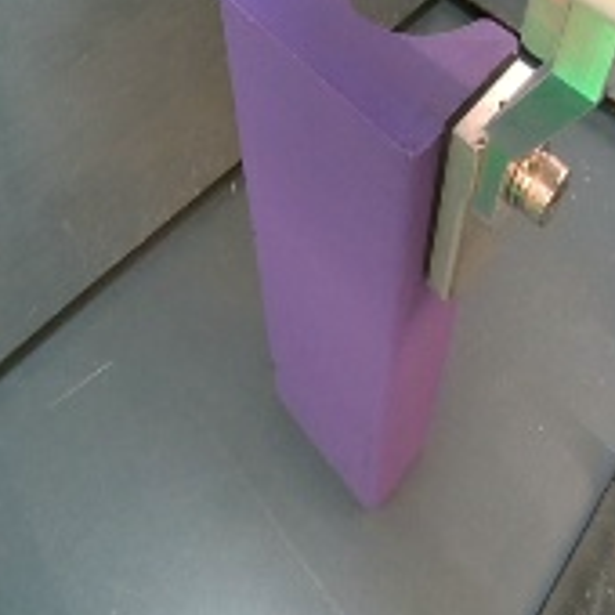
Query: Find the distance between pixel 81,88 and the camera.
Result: From the lens, pixel 81,88 is about 25.9 centimeters away.
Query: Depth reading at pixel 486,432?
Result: Judging by eye, pixel 486,432 is 23.6 centimeters from the camera.
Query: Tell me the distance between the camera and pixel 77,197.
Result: The estimated depth of pixel 77,197 from the camera is 26.2 centimeters.
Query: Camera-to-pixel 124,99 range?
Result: Relative to the camera, pixel 124,99 sits at a depth of 26.8 centimeters.
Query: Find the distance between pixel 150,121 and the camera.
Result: Pixel 150,121 lies at roughly 27.5 centimeters from the camera.
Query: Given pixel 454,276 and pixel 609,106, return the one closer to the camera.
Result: Depth-wise, of pixel 454,276 and pixel 609,106, the nearer is pixel 454,276.
